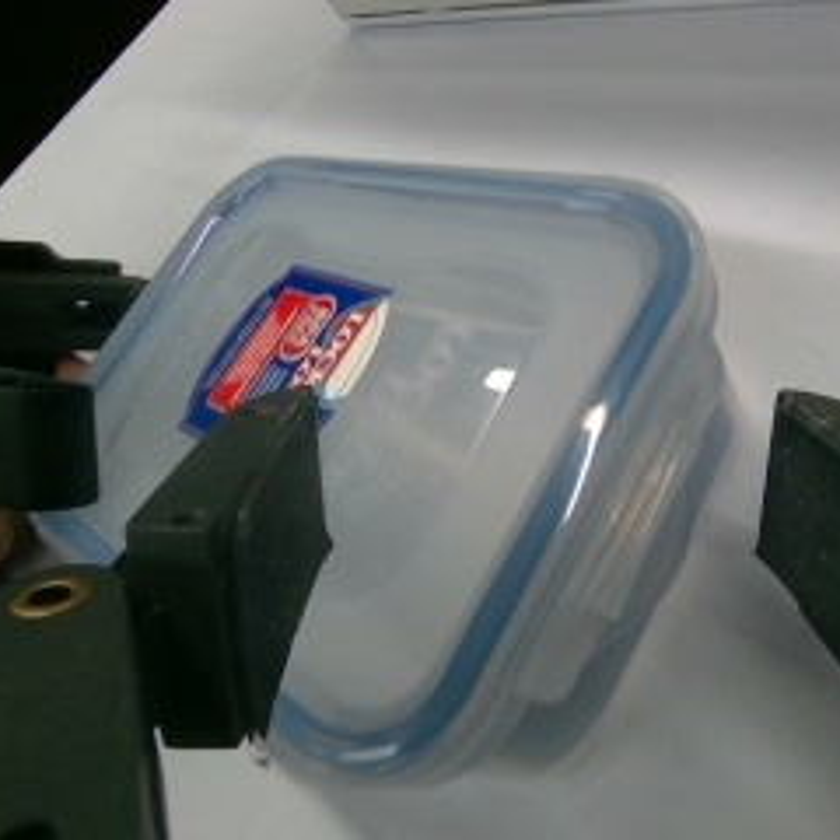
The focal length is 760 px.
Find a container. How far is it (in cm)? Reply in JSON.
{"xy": [481, 306], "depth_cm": 11.1}
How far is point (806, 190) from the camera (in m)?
0.161
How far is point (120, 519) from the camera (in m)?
0.129
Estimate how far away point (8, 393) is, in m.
0.123
